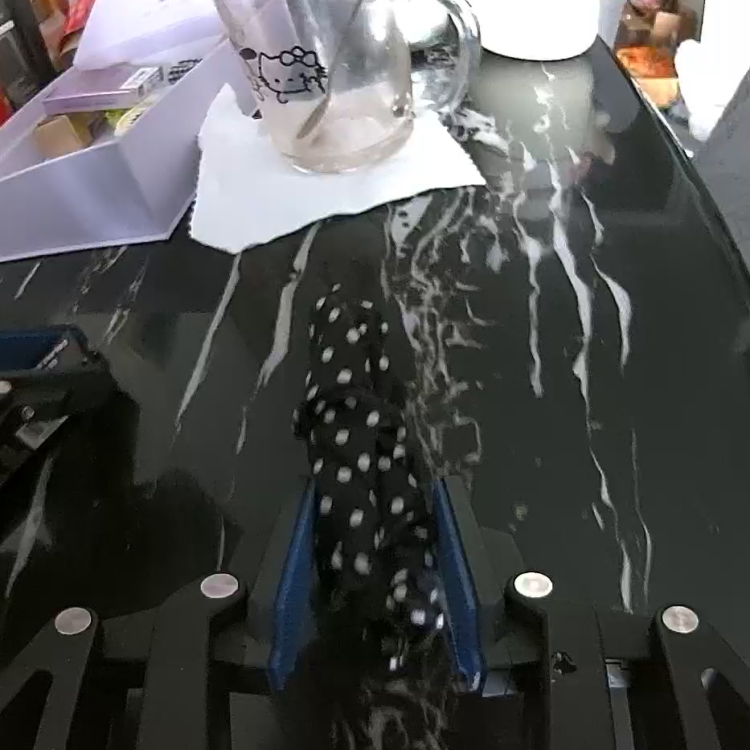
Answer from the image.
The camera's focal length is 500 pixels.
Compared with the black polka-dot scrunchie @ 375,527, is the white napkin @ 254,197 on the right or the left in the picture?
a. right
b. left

b

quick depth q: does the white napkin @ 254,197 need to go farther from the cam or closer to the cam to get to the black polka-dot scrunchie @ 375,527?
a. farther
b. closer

b

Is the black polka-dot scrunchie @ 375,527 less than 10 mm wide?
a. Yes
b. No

b

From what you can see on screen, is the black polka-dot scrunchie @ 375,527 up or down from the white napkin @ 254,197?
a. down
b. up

a

